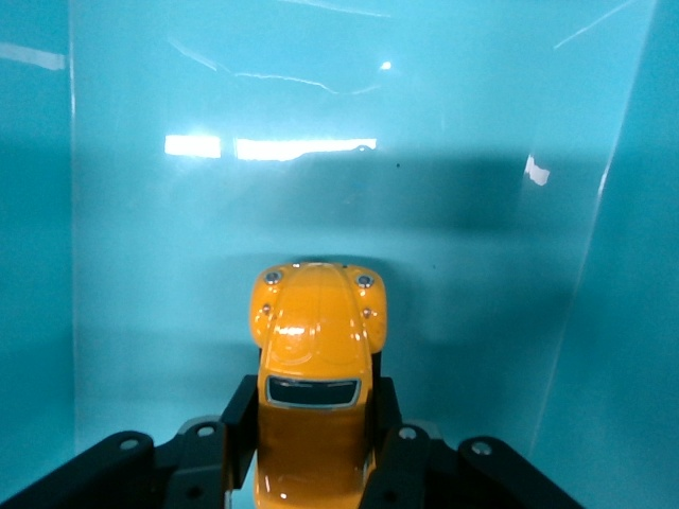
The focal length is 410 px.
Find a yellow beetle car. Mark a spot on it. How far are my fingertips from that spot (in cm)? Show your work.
Where the fingertips would meet: pixel (317, 414), depth ≈ 16.4 cm
Yellow beetle car: pixel (316, 313), depth ≈ 13.5 cm
Forward = object depth − fingertip depth = 13.5 − 16.4 = -2.9 cm
Right of the fingertips ≈ 0.2 cm
Down from the fingertips ≈ -4.4 cm
Straight-line distance = √(forward² + right² + down²) = √((-2.9)² + 0.2² + (-4.4)²) = 5.3 cm
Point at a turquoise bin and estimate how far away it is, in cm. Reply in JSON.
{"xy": [477, 151], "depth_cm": 16.4}
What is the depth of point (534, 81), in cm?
15.7
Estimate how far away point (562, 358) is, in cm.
18.0
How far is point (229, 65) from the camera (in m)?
0.161
